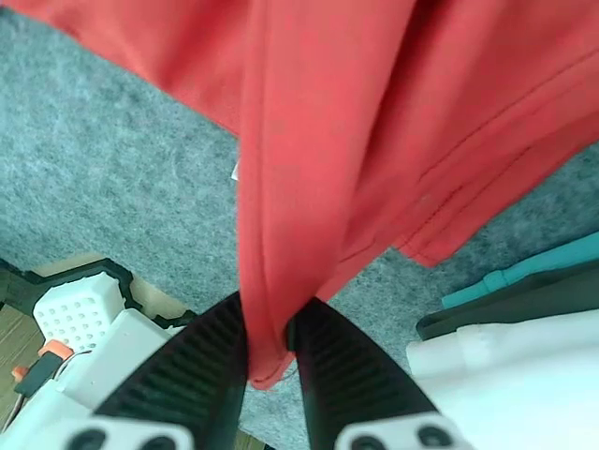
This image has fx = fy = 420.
I'd like the distance from the camera to point 524,299. (in inches)
5.8 in
In three-dimensional space, how far apart are point 524,299 and point 140,243? (in inches)
6.9 in
Point 140,243 is how far from the camera? (in inches)
8.5 in
